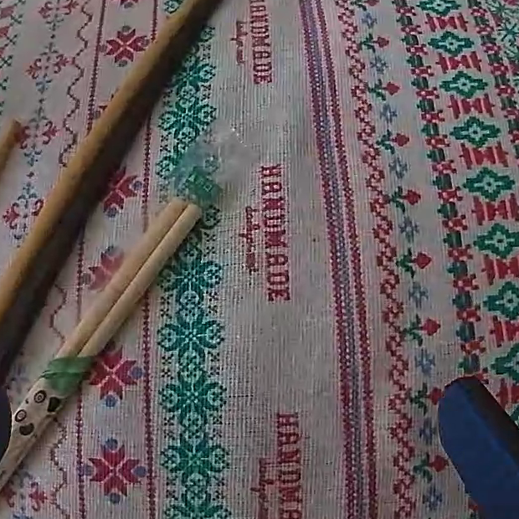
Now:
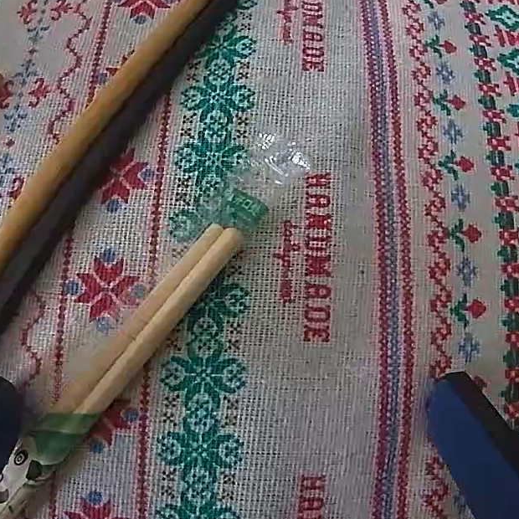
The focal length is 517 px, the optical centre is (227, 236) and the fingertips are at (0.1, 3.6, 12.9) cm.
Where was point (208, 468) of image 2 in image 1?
[200, 411]
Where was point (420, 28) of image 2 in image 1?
[355, 30]
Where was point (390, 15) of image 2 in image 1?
[328, 24]
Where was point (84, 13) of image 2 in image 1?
[79, 64]
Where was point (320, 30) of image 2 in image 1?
[267, 48]
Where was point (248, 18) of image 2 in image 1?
[207, 49]
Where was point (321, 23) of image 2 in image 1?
[268, 41]
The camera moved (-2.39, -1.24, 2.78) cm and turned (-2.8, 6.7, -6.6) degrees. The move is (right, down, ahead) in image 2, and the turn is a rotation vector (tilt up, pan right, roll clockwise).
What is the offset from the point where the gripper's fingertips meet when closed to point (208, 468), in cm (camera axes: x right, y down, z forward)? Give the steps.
Same point in image 1: (200, 411)
Lens distortion: too large to triangulate
Depth ≈ 10.6 cm
Right of the camera ≈ -0.4 cm
Down from the camera ≈ 5.1 cm
Offset = (right, down, depth) - fingertips = (-0.4, 5.1, 10.6) - (0.1, 3.6, 12.9) = (-0.5, 1.5, -2.3) cm
Would closing now pinch that exact spot? maybe
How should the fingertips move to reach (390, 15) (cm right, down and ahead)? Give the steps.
Same point in image 1: (328, 24)
Lens distortion: large, but it has little effect on this depth
With the camera's turn undone = (328, 24) rotated by (2.8, -6.7, 6.6) degrees = (293, 8)
Disparity in x = 293 - 390 = -97 px
Pixels from centre = 293 - 227 = 66 px
Depth = (focal length × move right - pixels from centre × move ahead) / disparity = (517 × (-2.39) - 66 × 2.78) / (-97) = (-1235.63 - 183.48) / (-97) = -1419.11 / (-97) = 14.6 cm
Right of the camera ≈ 5.1 cm
Down from the camera ≈ -6.9 cm
Offset = (right, down, depth) - fingertips = (5.1, -6.9, 14.6) - (0.1, 3.6, 12.9) = (5.0, -10.5, 1.7) cm
Would closing now pinch that exact spot? no
